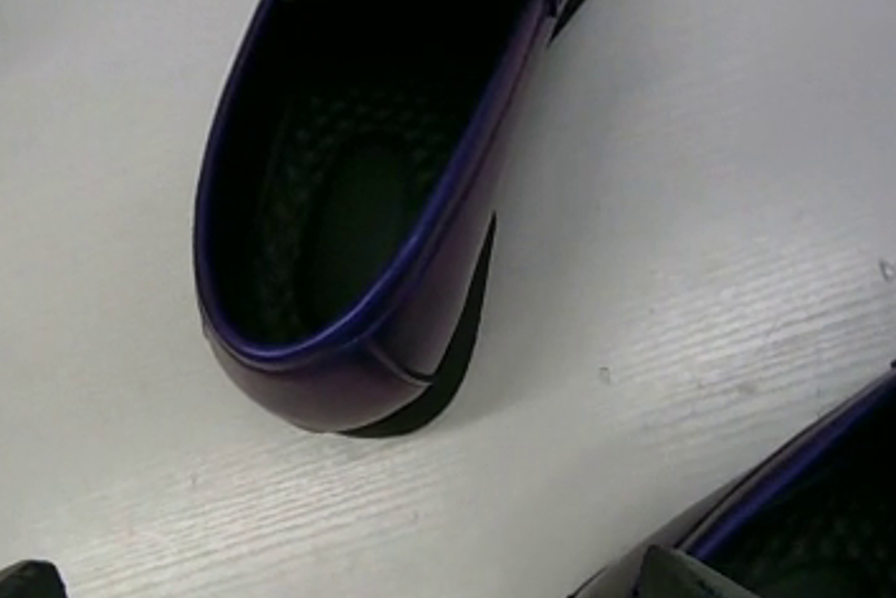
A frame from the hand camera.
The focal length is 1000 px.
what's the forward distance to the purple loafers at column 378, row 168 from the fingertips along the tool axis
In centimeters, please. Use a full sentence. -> The forward distance from the fingertips along the approach axis to the purple loafers at column 378, row 168 is 18.9 centimeters.
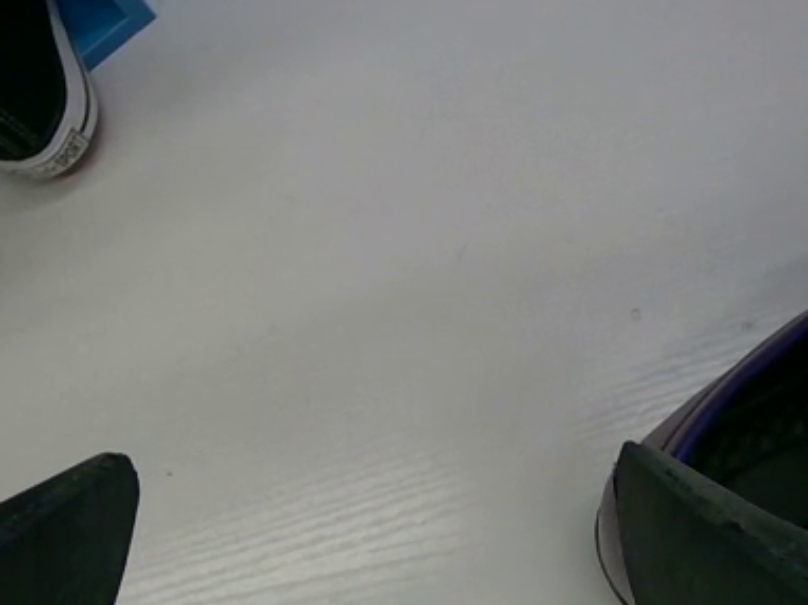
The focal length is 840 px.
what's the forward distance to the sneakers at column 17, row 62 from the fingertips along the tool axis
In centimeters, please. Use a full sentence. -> The forward distance from the fingertips along the approach axis to the sneakers at column 17, row 62 is 28.6 centimeters.
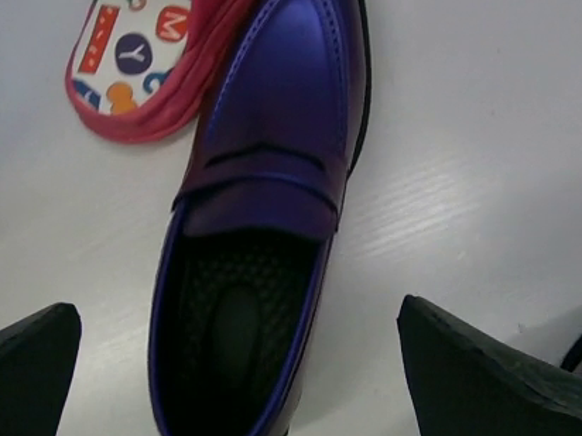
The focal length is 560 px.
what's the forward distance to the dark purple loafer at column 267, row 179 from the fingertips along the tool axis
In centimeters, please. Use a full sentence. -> The forward distance from the fingertips along the approach axis to the dark purple loafer at column 267, row 179 is 10.8 centimeters.
